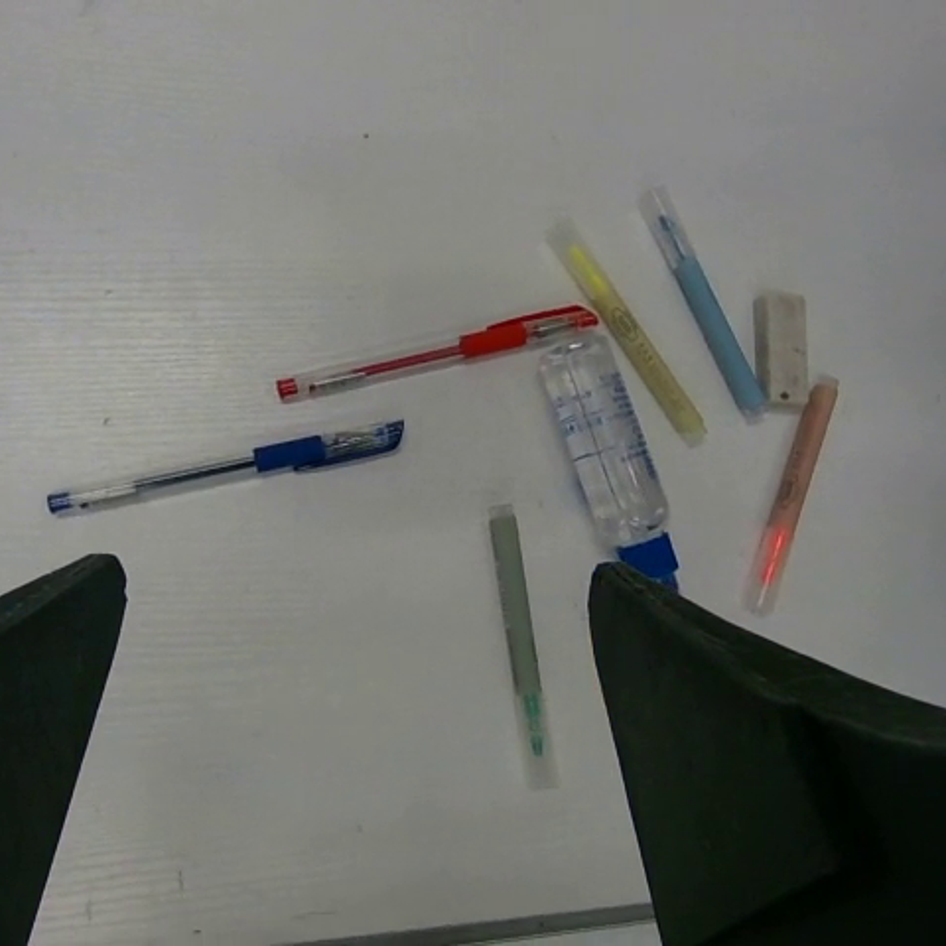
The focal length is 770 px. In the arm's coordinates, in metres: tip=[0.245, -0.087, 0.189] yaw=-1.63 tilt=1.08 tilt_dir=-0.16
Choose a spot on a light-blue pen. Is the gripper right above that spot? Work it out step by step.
Light-blue pen: at (657, 207)
Going straight down, the gripper lands at: (290, 602)
Error right in the picture: about 0.172 m
Error up in the picture: about 0.191 m
Picture right, in the arm's axes = (cos(yaw), sin(yaw)) = (cos(-1.63), sin(-1.63)) = (-0.059, -0.998)
Picture up, in the arm's axes = (-sin(yaw), cos(yaw)) = (0.998, -0.059)
Move = error right * picture right + error up * picture up = 0.172 * (-0.059, -0.998) + 0.191 * (0.998, -0.059) = (0.180, -0.183) m
Target = tip + move = (0.245, -0.087) + (0.180, -0.183) = (0.425, -0.270) m
Length of the move = sqrt(0.180^2 + (-0.183)^2) = 0.257 m
Lined up (within 0.02 m)? 0.257 >= 0.02, so no
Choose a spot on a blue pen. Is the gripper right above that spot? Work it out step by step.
Blue pen: at (320, 452)
Going straight down, the gripper lands at: (290, 602)
Error right in the picture: about 0.010 m
Error up in the picture: about 0.062 m
Picture right, in the arm's axes = (cos(yaw), sin(yaw)) = (cos(-1.63), sin(-1.63)) = (-0.059, -0.998)
Picture up, in the arm's axes = (-sin(yaw), cos(yaw)) = (0.998, -0.059)
Move = error right * picture right + error up * picture up = 0.010 * (-0.059, -0.998) + 0.062 * (0.998, -0.059) = (0.061, -0.014) m
Target = tip + move = (0.245, -0.087) + (0.061, -0.014) = (0.306, -0.101) m
Length of the move = sqrt(0.061^2 + (-0.014)^2) = 0.063 m
Lined up (within 0.02 m)? 0.063 >= 0.02, so no
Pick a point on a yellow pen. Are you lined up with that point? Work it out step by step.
Yellow pen: at (566, 241)
Going straight down, the gripper lands at: (290, 602)
Error right in the picture: about 0.124 m
Error up in the picture: about 0.169 m
Picture right, in the arm's axes = (cos(yaw), sin(yaw)) = (cos(-1.63), sin(-1.63)) = (-0.059, -0.998)
Picture up, in the arm's axes = (-sin(yaw), cos(yaw)) = (0.998, -0.059)
Move = error right * picture right + error up * picture up = 0.124 * (-0.059, -0.998) + 0.169 * (0.998, -0.059) = (0.161, -0.134) m
Target = tip + move = (0.245, -0.087) + (0.161, -0.134) = (0.406, -0.221) m
Length of the move = sqrt(0.161^2 + (-0.134)^2) = 0.209 m
Lined up (within 0.02 m)? 0.209 >= 0.02, so no
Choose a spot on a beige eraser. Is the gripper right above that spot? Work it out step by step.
Beige eraser: at (779, 314)
Going straight down, the gripper lands at: (290, 602)
Error right in the picture: about 0.227 m
Error up in the picture: about 0.137 m
Picture right, in the arm's axes = (cos(yaw), sin(yaw)) = (cos(-1.63), sin(-1.63)) = (-0.059, -0.998)
Picture up, in the arm's axes = (-sin(yaw), cos(yaw)) = (0.998, -0.059)
Move = error right * picture right + error up * picture up = 0.227 * (-0.059, -0.998) + 0.137 * (0.998, -0.059) = (0.123, -0.235) m
Target = tip + move = (0.245, -0.087) + (0.123, -0.235) = (0.368, -0.322) m
Length of the move = sqrt(0.123^2 + (-0.235)^2) = 0.265 m
Lined up (within 0.02 m)? 0.265 >= 0.02, so no
